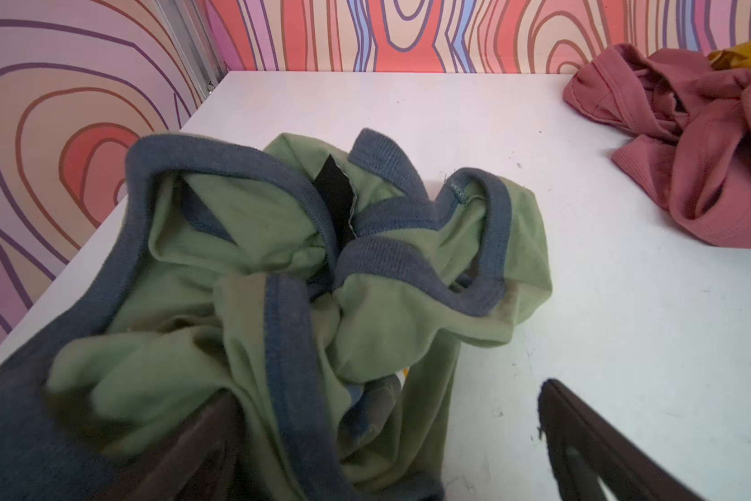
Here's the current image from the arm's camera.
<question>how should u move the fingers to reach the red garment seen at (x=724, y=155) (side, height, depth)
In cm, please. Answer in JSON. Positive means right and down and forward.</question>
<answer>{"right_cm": 22.8, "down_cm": -3.7, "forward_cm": 13.9}</answer>
